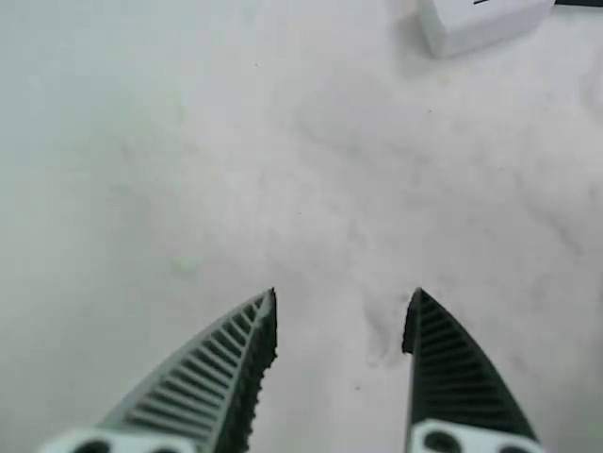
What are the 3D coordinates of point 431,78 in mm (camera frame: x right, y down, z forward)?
(57, -64, 186)

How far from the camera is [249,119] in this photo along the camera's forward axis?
0.654 ft

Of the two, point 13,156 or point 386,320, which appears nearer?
point 386,320

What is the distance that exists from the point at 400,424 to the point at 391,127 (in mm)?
121

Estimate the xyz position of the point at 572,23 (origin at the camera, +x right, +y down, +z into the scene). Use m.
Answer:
(0.114, -0.086, 0.179)

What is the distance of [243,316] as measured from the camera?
0.376 ft

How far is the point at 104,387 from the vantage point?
0.618 feet

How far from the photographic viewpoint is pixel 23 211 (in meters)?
0.213

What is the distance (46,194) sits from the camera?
212 mm

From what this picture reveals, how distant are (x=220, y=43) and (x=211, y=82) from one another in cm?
2.1

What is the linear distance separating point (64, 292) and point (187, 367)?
136 mm

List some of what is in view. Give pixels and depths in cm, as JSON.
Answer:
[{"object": "white box", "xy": [480, 19], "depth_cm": 16.7}]

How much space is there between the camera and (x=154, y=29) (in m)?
0.219

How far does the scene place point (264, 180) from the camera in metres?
0.193

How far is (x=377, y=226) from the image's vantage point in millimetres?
179

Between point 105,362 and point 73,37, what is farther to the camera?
point 73,37
